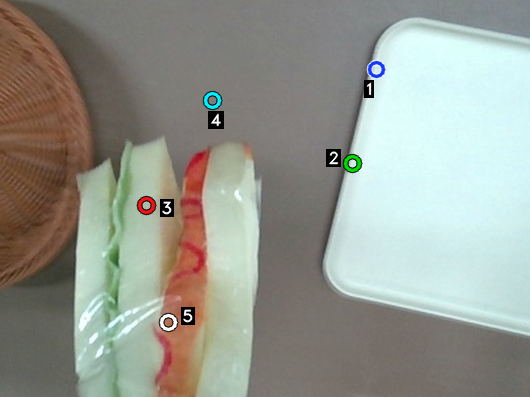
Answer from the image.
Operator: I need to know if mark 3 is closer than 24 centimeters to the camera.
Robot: Yes.
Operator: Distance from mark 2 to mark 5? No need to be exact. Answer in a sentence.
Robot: The estimated distance from mark 2 to mark 5 is 39 centimeters.
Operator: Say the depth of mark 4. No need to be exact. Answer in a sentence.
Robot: The depth of mark 4 is 49 centimeters.
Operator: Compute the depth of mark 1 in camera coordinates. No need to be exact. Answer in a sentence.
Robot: Mark 1 sits 47 centimeters from the camera.
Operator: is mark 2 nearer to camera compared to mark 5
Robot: No.
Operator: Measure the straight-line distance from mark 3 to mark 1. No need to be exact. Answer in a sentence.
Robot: Between mark 3 and mark 1, the distance is 38 centimeters.
